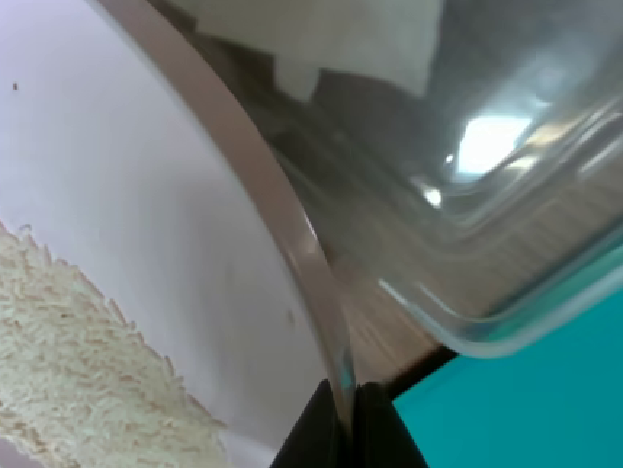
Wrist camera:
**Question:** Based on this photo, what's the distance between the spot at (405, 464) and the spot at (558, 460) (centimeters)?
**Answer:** 29.2 cm.

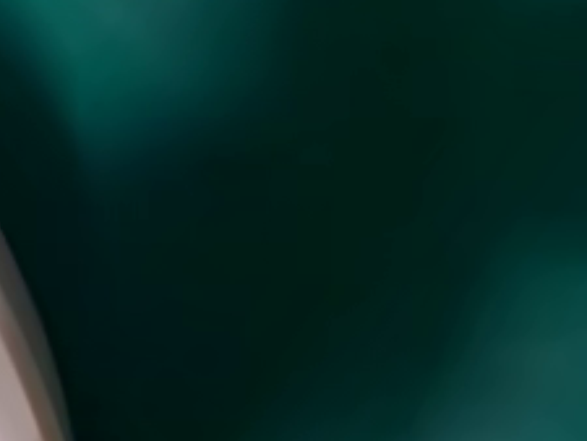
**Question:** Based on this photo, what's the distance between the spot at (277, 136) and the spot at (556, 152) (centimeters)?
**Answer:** 2.3 cm.

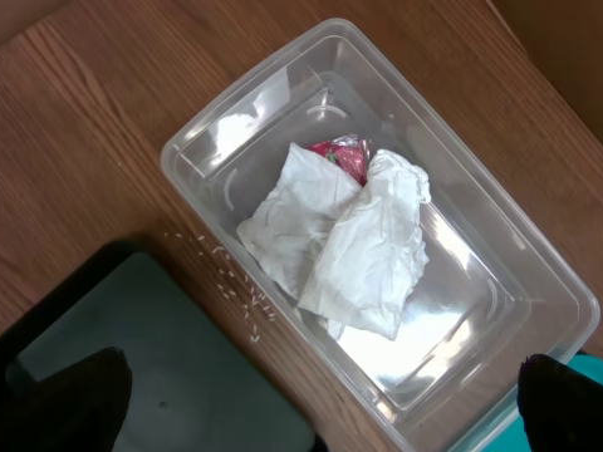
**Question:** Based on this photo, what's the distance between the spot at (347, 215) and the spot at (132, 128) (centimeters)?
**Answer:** 23.1 cm.

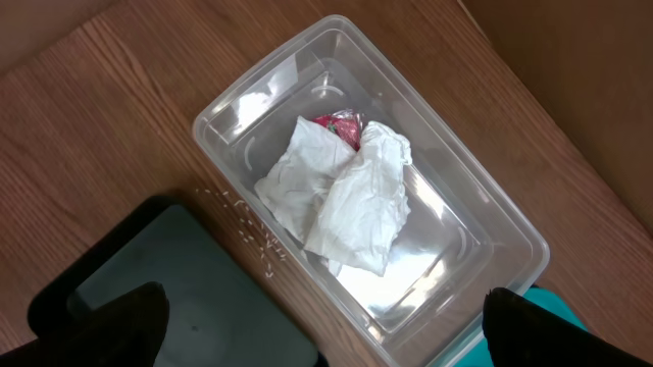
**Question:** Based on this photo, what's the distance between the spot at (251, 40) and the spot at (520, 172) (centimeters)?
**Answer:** 38.4 cm.

